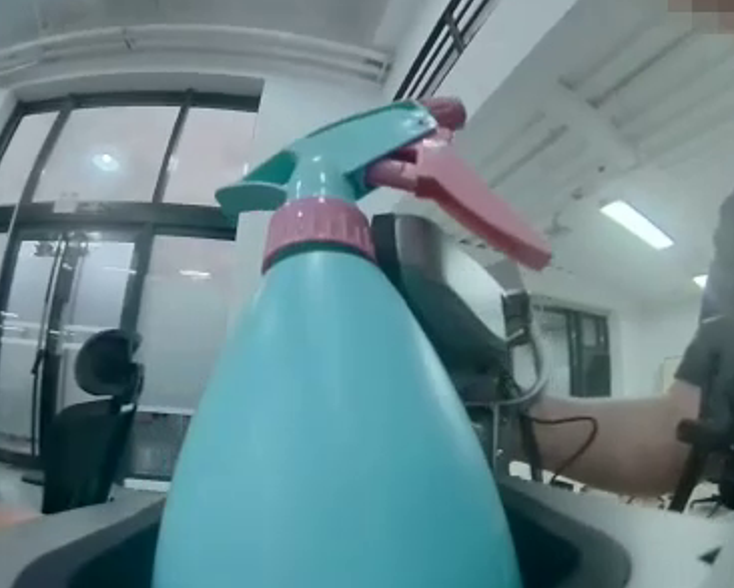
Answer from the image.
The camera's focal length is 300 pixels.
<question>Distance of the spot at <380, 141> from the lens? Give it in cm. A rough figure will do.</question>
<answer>Measured from the camera, the spot at <380, 141> is 13 centimetres away.</answer>
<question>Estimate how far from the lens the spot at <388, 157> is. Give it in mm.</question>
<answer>Measured from the camera, the spot at <388, 157> is 127 millimetres away.</answer>
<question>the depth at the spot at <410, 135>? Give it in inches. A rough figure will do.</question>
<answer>The estimated depth of the spot at <410, 135> from the camera is 5 inches.</answer>
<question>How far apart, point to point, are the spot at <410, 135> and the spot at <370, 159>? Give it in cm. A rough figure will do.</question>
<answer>Between the spot at <410, 135> and the spot at <370, 159>, the distance is 3 centimetres.</answer>
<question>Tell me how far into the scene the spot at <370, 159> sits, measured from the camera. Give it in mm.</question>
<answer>The spot at <370, 159> appears at a camera distance of 122 millimetres.</answer>
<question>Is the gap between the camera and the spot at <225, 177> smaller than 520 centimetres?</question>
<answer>Yes.</answer>
